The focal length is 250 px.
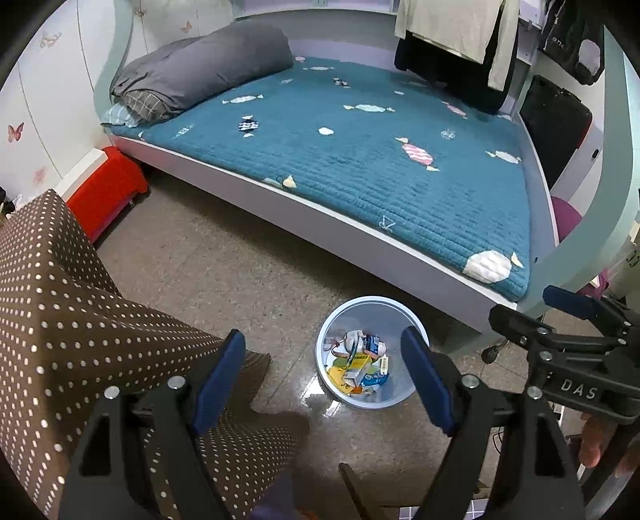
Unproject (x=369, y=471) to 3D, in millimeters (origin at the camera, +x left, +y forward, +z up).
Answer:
(-142, 538, -609)

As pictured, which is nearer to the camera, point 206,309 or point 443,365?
point 443,365

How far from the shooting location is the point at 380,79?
931mm

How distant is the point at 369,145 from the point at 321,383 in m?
0.687

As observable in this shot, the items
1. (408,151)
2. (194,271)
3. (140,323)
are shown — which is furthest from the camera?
(194,271)

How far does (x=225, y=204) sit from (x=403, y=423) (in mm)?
1113

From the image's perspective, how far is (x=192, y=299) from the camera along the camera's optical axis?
0.813 meters

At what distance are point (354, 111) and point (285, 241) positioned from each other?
1.771ft

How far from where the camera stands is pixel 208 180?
64.4cm

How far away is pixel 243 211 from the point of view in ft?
3.327

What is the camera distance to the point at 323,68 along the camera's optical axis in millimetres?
1022

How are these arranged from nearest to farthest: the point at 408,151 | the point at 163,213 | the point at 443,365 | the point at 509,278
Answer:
the point at 443,365 → the point at 509,278 → the point at 408,151 → the point at 163,213

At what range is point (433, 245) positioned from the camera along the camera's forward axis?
1.370ft

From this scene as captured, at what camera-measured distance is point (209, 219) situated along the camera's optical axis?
1.000 m

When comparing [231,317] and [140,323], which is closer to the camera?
[140,323]

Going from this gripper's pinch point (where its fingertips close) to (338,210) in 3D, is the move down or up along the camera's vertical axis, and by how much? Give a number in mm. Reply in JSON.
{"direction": "up", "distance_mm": 148}

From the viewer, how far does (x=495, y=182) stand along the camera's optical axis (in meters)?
0.512

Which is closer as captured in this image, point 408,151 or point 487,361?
point 408,151

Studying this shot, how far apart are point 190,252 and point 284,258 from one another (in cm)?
40.5

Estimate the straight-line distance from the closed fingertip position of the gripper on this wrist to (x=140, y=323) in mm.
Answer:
162

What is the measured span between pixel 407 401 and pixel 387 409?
0.235ft

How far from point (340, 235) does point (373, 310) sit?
0.661 feet

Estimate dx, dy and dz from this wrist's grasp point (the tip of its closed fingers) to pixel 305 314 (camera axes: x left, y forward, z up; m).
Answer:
(0.056, 0.665, -0.118)

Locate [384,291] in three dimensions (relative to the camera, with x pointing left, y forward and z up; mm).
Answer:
(-215, 836, -83)

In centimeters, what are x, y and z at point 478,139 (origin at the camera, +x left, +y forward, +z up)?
(-54.6, 64.4, 45.0)

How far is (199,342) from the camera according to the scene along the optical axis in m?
0.260

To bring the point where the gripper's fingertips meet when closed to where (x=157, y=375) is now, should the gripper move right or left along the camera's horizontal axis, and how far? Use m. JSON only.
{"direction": "left", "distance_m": 0.134}
